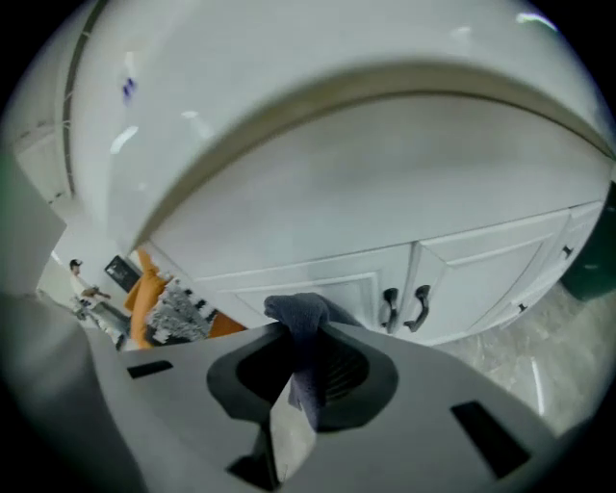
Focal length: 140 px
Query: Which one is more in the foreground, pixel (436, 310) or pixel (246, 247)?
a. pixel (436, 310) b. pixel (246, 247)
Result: b
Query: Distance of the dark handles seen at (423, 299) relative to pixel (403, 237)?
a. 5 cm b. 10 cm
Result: b
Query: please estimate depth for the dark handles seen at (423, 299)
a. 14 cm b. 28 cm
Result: a
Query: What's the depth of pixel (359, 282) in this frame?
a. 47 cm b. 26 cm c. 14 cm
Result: c
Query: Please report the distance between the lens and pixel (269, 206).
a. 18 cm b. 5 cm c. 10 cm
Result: c
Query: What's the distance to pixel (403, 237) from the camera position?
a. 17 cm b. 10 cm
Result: b
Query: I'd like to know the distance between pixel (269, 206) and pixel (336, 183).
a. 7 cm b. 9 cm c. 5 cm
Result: c
